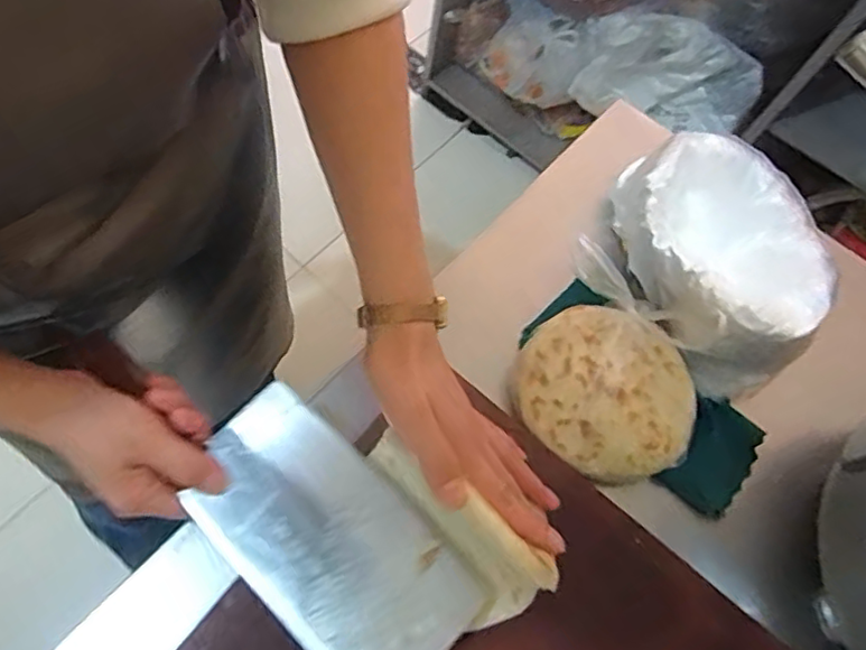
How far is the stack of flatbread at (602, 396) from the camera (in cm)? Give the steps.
Edges: (508, 394), (696, 394)
Physical span ≈ 13.9 cm
Span in the image = 696 - 508 = 188 px
Focal length ≈ 660 px
Depth = focal length × physical span / span in the image = 660 × 13.9 / 188 = 48.8 cm
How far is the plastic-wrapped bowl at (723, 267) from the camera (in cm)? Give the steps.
Edges: (622, 172), (806, 349)
Physical span ≈ 20.2 cm
Span in the image = √((806 - 622)² + (349 - 172)²) = 255 px
Depth = focal length × physical span / span in the image = 660 × 20.2 / 255 = 52.3 cm
